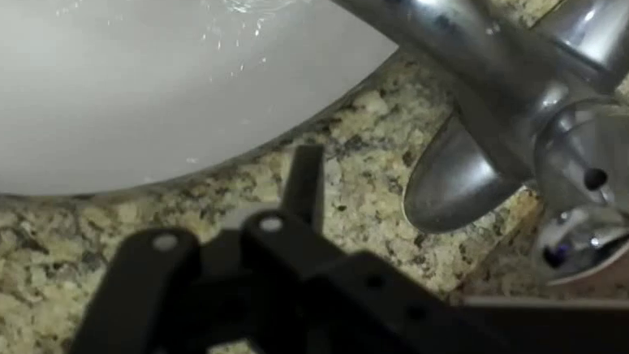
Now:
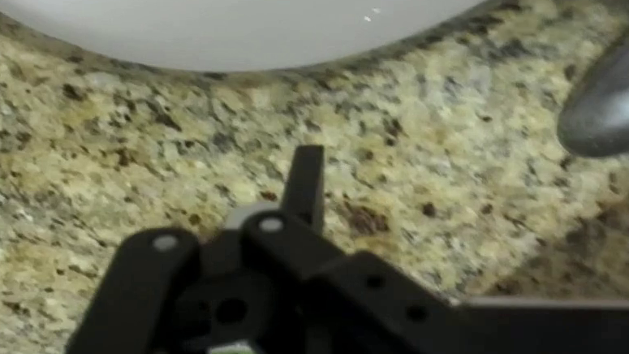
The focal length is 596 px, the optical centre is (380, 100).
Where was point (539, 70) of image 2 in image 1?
[380, 159]
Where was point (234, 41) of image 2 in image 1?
[100, 162]
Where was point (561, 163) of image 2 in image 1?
[415, 241]
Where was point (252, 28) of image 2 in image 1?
[117, 147]
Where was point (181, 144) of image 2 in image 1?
[49, 266]
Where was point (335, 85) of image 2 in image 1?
[198, 193]
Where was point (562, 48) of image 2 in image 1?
[397, 138]
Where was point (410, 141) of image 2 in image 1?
hidden
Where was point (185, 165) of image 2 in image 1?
[54, 288]
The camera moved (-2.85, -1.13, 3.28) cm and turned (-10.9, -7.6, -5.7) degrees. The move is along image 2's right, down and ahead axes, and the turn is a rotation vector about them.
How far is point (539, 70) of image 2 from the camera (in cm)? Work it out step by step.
Same point in image 1: (380, 159)
Lens distortion: small
Corrected for the turn = (380, 159) rotated by (10.9, 7.6, 5.7) degrees = (459, 49)
Disparity in x = 459 - 539 = -80 px
Pixels from centre = 459 - 380 = 79 px
Depth = (focal length · move right - pixels from centre · move ahead) / disparity = (596 · (-2.85) - 79 · 3.28) / (-80) = (-1698.6 - 259.12) / (-80) = -1957.72 / (-80) = 24.5 cm
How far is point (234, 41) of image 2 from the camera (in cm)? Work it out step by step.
Same point in image 1: (100, 162)
Lens distortion: small
Corrected for the turn = (100, 162) rotated by (10.9, 7.6, 5.7) degrees = (192, 25)
Disparity in x = 192 - 234 = -42 px
Pixels from centre = 192 - 380 = -188 px
Depth = (focal length · move right - pixels from centre · move ahead) / disparity = (596 · (-2.85) - (-188) · 3.28) / (-42) = (-1698.6 - (-616.64)) / (-42) = -1081.96 / (-42) = 25.8 cm
